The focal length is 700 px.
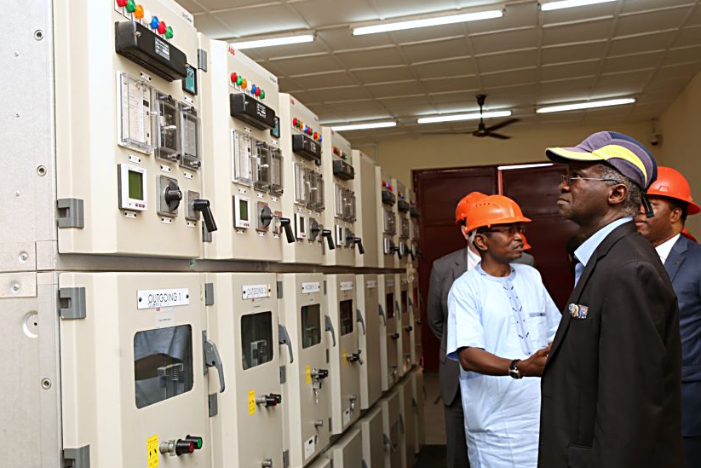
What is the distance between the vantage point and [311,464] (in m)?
3.02

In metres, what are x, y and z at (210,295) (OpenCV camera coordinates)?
(-0.41, 0.18, 2.06)

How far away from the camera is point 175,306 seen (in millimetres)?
1846

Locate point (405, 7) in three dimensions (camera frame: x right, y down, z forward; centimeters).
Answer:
(45, -185, 574)

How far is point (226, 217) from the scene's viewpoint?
2158 millimetres

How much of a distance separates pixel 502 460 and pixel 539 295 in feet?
2.30

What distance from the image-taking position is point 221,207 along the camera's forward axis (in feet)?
7.04

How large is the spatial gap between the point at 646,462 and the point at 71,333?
1282mm

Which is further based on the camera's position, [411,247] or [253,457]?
[411,247]

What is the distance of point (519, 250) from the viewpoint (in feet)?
9.49

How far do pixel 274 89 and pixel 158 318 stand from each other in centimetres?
120

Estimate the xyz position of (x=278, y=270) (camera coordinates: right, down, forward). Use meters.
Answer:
(-0.28, 0.15, 2.80)

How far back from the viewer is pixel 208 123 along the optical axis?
7.06ft

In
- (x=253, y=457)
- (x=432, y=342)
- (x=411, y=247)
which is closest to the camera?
(x=253, y=457)

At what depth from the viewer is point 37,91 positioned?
1.52 metres

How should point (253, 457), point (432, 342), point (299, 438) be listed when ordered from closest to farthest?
point (253, 457), point (299, 438), point (432, 342)

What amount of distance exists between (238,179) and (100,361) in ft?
2.81

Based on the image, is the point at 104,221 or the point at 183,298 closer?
the point at 104,221

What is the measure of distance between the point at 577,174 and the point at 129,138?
1.13m

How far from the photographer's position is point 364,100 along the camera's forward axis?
8.55 meters

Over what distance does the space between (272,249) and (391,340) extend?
2309 millimetres

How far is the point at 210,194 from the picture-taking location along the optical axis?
2.13 m

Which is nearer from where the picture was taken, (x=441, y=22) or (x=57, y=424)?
(x=57, y=424)
